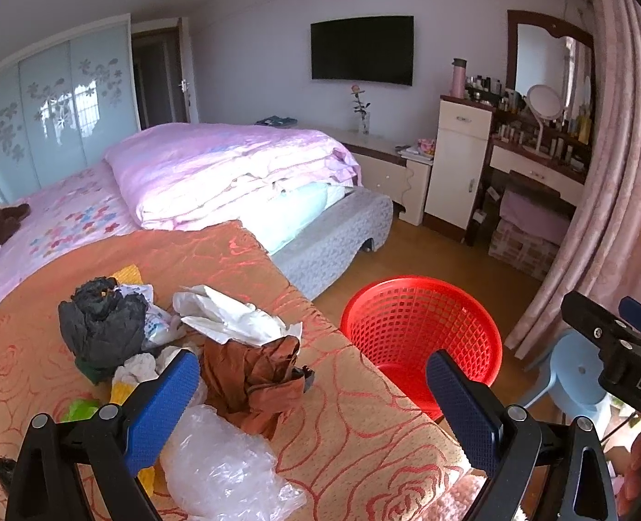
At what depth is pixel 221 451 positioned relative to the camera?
0.355 ft

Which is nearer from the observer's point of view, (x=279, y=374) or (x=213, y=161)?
(x=279, y=374)

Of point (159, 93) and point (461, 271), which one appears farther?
point (159, 93)

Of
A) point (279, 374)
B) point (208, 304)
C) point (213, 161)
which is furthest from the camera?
point (213, 161)

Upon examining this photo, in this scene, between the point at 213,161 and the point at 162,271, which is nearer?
the point at 162,271

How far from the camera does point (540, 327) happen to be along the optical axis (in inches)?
27.92

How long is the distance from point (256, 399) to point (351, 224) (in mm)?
1006

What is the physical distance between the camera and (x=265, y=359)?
0.15 m

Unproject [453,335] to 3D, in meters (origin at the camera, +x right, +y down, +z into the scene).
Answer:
(0.200, 0.110, 0.384)

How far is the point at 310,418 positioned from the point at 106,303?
179 mm

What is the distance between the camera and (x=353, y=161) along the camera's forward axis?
46.66 inches

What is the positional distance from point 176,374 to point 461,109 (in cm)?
151.8

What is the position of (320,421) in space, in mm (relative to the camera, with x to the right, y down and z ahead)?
(0, 118, 186)

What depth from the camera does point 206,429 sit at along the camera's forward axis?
0.381 feet

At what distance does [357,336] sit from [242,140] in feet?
3.00

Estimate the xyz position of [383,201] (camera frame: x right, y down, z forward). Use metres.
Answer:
(0.279, -0.262, 1.229)

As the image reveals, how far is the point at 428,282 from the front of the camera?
0.39 metres

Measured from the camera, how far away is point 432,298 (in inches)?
15.54

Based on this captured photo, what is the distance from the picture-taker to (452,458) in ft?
0.50

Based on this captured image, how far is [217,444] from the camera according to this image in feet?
0.36

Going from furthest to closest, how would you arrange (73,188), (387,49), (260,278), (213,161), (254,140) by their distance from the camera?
(387,49) > (73,188) > (254,140) > (213,161) > (260,278)

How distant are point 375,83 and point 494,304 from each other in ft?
5.43

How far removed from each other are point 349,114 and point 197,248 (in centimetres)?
208.6
